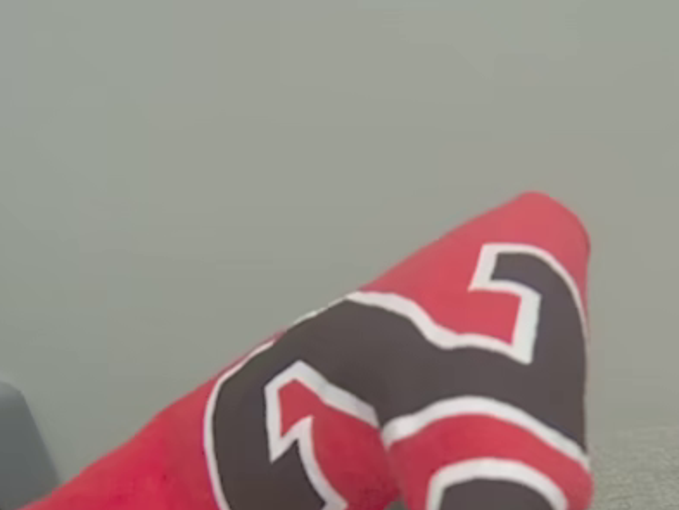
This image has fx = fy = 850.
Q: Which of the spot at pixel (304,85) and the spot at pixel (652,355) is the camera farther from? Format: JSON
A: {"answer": "spot at pixel (652,355)"}
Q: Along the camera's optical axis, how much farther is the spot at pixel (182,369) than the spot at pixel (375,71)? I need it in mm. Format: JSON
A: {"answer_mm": 69}
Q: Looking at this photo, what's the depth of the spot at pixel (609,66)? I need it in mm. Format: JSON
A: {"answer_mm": 459}
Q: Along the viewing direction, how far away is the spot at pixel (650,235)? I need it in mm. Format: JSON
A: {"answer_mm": 510}
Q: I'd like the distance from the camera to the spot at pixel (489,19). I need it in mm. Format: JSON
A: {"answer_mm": 443}
